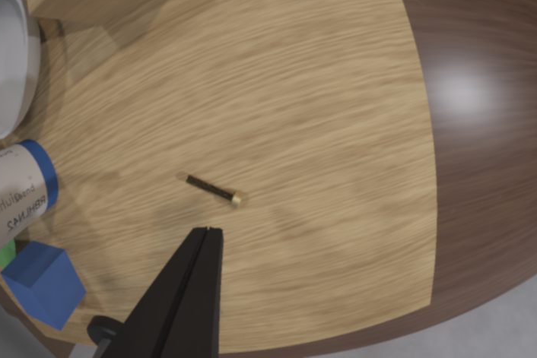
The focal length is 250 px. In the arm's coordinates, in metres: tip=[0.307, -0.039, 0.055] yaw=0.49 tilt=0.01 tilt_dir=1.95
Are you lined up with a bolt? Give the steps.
Bolt: at (216, 191)
Spot straight below the gripper: (237, 163)
Gap right in the picture ≈ -0.012 m
Gap up in the picture ≈ -0.015 m
Picture right, in the arm's axes = (cos(yaw), sin(yaw)) = (cos(0.49), sin(0.49)) = (0.882, 0.471)
Picture up, in the arm's axes = (-sin(yaw), cos(yaw)) = (-0.471, 0.882)
Move = gap right × picture right + gap up × picture up = -0.012 × (0.882, 0.471) + (-0.015) × (-0.471, 0.882) = (-0.004, -0.019) m
New position = tip + move = (0.307, -0.039) + (-0.004, -0.019) = (0.303, -0.058) m
Distance to move = √((-0.004)² + (-0.019)²) = 0.019 m
Lined up (within 0.02 m)? 0.019 < 0.02, so yes
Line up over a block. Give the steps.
Block: at (45, 283)
Spot straight below the gripper: (237, 163)
Gap right in the picture ≈ -0.184 m
Gap up in the picture ≈ -0.097 m
Picture right, in the arm's axes = (cos(yaw), sin(yaw)) = (cos(0.49), sin(0.49)) = (0.882, 0.471)
Picture up, in the arm's axes = (-sin(yaw), cos(yaw)) = (-0.471, 0.882)
Move = gap right × picture right + gap up × picture up = -0.184 × (0.882, 0.471) + (-0.097) × (-0.471, 0.882) = (-0.117, -0.172) m
New position = tip + move = (0.307, -0.039) + (-0.117, -0.172) = (0.190, -0.211) m
Distance to move = √((-0.117)² + (-0.172)²) = 0.208 m
Lined up already (within 0.02 m)? 0.208 ≥ 0.02, so no
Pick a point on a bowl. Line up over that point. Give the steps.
Bowl: at (14, 69)
Spot straight below the gripper: (237, 163)
Gap right in the picture ≈ -0.188 m
Gap up in the picture ≈ 0.085 m
Picture right, in the arm's axes = (cos(yaw), sin(yaw)) = (cos(0.49), sin(0.49)) = (0.882, 0.471)
Picture up, in the arm's axes = (-sin(yaw), cos(yaw)) = (-0.471, 0.882)
Move = gap right × picture right + gap up × picture up = -0.188 × (0.882, 0.471) + 0.085 × (-0.471, 0.882) = (-0.206, -0.014) m
New position = tip + move = (0.307, -0.039) + (-0.206, -0.014) = (0.101, -0.053) m
Distance to move = √((-0.206)² + (-0.014)²) = 0.206 m
Lined up already (within 0.02 m)? 0.206 ≥ 0.02, so no
